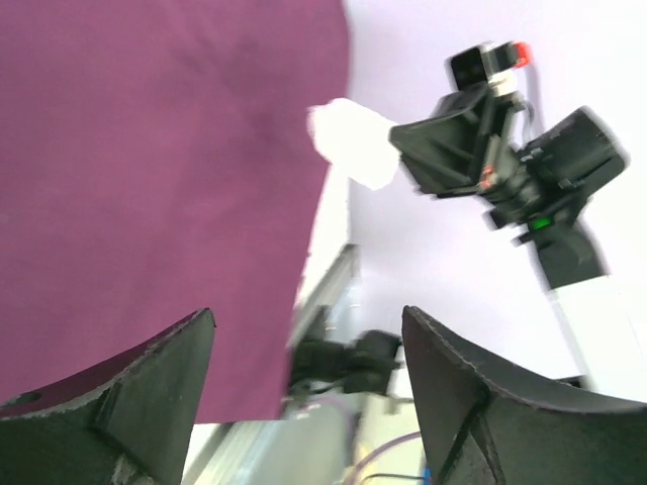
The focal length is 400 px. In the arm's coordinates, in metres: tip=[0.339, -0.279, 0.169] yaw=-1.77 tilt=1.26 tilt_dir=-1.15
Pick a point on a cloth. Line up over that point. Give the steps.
Cloth: pixel (163, 172)
Going straight down, the gripper lands at: (23, 262)
Error right in the image ~ 0.106 m
Error up in the image ~ 0.040 m
Image right, in the arm's axes = (cos(yaw), sin(yaw)) = (cos(-1.77), sin(-1.77)) = (-0.198, -0.980)
Image up, in the arm's axes = (-sin(yaw), cos(yaw)) = (0.980, -0.198)
Move = error right * image right + error up * image up = 0.106 * (-0.198, -0.980) + 0.040 * (0.980, -0.198) = (0.018, -0.112) m
Goal = tip + move = (0.339, -0.279) + (0.018, -0.112) = (0.357, -0.391) m
Distance to move = sqrt(0.018**2 + (-0.112)**2) = 0.113 m
Lined up before the move (within 0.02 m)? 0.113 >= 0.02, so no
